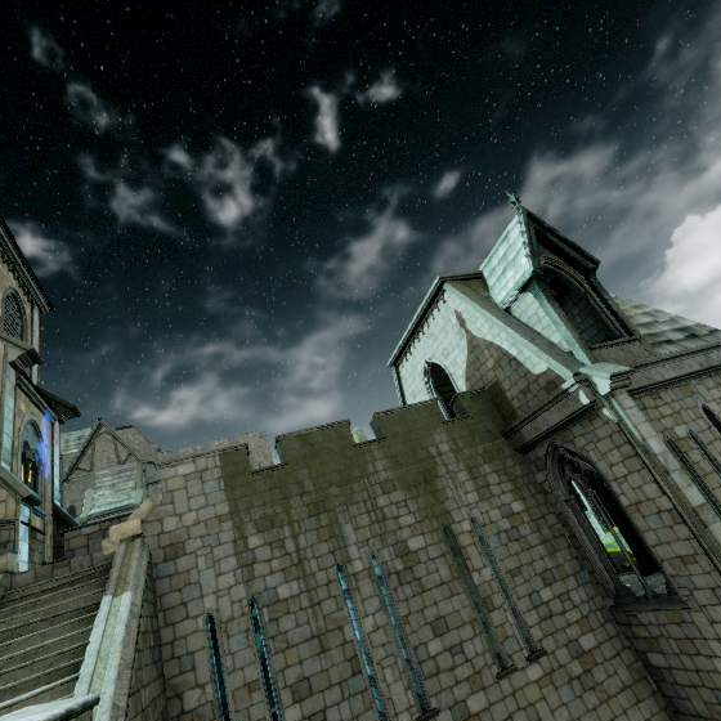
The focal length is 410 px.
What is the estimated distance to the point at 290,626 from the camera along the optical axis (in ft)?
31.7

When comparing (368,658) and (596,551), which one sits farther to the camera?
(596,551)

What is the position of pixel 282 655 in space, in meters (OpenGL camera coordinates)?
(-1.77, -6.71, -9.32)

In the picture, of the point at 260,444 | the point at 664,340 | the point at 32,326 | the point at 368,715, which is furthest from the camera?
the point at 260,444

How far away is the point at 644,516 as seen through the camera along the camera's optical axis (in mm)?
10385

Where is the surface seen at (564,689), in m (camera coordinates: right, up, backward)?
(5.03, -8.13, -10.36)

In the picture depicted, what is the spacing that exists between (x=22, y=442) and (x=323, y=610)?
1065 centimetres

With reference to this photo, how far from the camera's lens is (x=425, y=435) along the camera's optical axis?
13.3m

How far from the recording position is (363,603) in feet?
33.8

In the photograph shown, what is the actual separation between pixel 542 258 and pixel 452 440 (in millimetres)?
6865

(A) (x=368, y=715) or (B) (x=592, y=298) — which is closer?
(A) (x=368, y=715)

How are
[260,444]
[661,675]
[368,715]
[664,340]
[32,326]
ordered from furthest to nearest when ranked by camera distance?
[260,444] > [32,326] > [664,340] > [661,675] > [368,715]

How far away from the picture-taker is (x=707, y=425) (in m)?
11.8

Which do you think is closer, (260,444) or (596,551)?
(596,551)

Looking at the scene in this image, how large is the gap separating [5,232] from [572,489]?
1109 inches

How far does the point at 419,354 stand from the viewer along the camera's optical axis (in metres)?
18.7

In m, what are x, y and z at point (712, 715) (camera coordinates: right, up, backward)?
(8.05, -8.13, -9.71)

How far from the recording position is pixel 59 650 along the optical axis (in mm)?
6642

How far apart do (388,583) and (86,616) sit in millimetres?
6680

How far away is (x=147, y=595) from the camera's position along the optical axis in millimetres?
8368

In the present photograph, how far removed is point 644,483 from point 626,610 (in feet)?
12.5

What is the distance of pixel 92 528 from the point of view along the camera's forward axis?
41.3 feet

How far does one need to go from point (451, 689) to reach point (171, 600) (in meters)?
6.87
